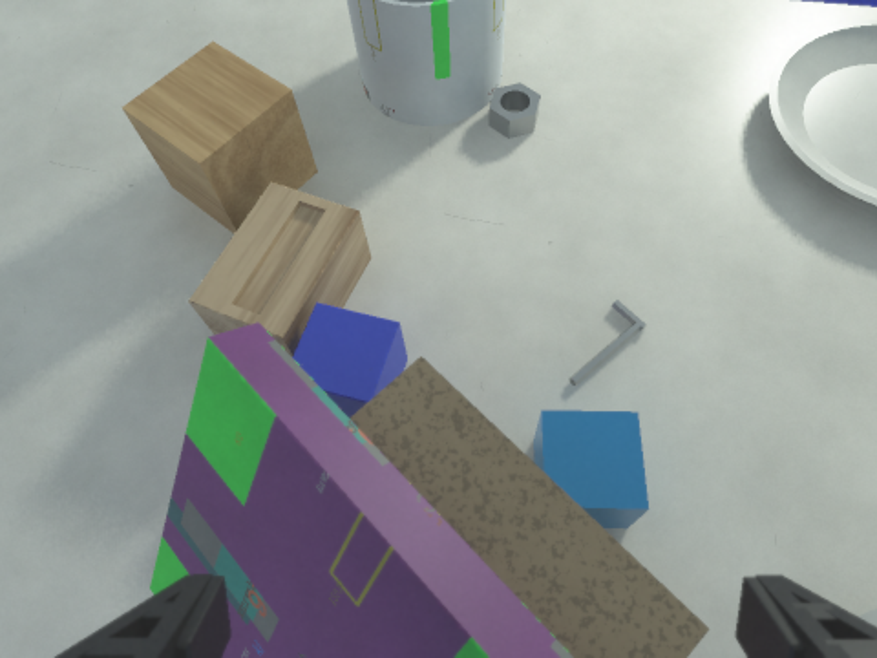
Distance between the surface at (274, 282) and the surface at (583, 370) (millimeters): 142
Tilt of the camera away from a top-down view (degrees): 28
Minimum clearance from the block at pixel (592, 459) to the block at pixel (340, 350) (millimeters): 64
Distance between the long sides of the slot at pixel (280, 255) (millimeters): 14
